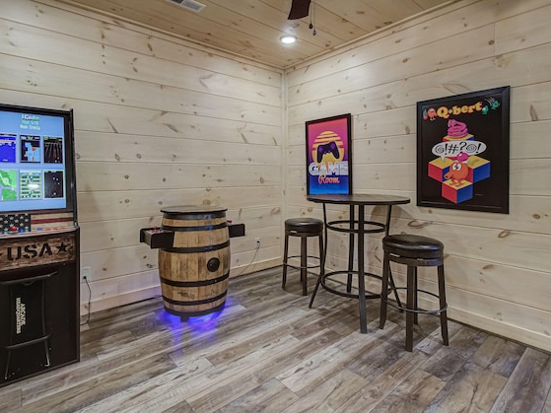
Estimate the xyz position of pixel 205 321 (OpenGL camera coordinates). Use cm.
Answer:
(-55, -90, -250)

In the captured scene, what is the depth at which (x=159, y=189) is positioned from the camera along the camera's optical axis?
2.94 m

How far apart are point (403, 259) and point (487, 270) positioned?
29.5 inches

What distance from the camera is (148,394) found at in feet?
5.50

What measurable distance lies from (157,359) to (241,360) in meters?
0.53

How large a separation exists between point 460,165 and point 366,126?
937mm

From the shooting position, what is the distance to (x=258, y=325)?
2442mm

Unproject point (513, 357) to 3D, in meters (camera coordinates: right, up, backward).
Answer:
(1.47, -0.94, -2.06)

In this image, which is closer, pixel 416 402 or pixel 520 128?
pixel 416 402

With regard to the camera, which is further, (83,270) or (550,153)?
(83,270)

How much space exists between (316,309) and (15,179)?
7.53 feet

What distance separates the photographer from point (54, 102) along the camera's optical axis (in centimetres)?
238

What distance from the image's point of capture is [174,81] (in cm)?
300

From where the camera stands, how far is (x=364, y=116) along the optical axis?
3.11 m

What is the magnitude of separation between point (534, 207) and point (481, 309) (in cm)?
81

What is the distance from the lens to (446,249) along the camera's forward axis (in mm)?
2611

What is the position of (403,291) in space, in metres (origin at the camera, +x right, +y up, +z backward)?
(1.15, -0.76, -2.95)

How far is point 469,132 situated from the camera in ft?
7.89

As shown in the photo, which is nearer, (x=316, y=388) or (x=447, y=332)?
(x=316, y=388)

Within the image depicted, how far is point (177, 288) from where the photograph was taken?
2356 millimetres

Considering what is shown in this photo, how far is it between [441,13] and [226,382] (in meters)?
3.00

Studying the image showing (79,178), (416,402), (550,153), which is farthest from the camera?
(79,178)

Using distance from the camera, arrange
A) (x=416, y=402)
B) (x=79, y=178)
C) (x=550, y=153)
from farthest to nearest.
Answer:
(x=79, y=178) > (x=550, y=153) > (x=416, y=402)
